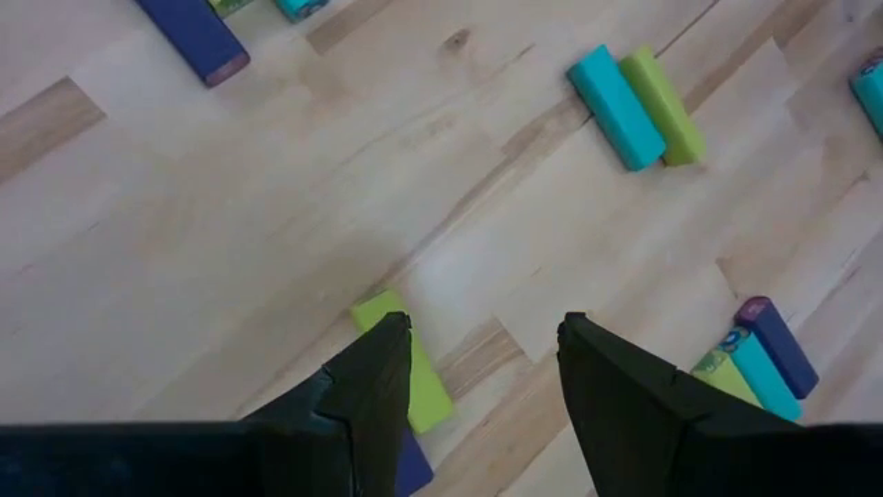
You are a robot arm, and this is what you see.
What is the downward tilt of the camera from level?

74 deg.

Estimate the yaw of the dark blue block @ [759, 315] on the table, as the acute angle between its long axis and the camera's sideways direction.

50 deg.

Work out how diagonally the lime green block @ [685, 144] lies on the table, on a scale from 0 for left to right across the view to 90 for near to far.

54 deg.

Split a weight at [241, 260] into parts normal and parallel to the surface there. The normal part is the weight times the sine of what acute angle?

90 deg.

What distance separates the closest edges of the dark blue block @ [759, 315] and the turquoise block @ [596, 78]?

12.4 cm.

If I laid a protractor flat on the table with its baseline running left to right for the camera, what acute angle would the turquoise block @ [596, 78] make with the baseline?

52 deg.

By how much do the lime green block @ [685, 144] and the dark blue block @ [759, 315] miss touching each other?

10.8 cm.

